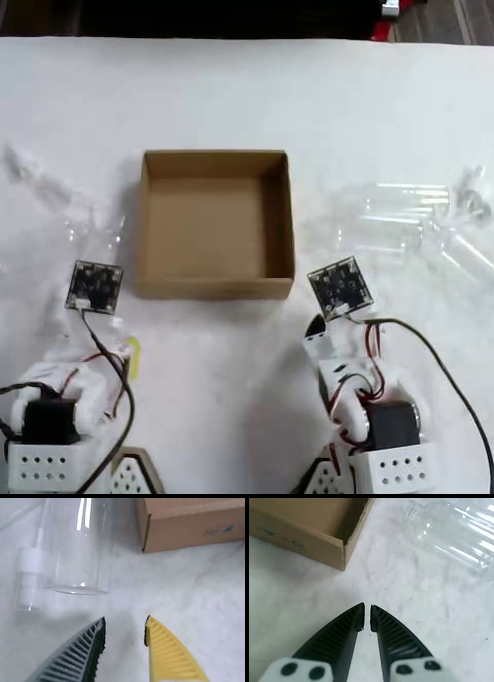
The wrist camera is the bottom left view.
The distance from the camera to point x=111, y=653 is 175 millimeters.
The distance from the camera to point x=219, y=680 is 166 millimeters.
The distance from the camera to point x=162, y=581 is 183 millimeters.
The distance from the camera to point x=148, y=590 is 182 millimeters.
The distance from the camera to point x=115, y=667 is 173 millimeters.
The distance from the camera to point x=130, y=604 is 181 millimeters.
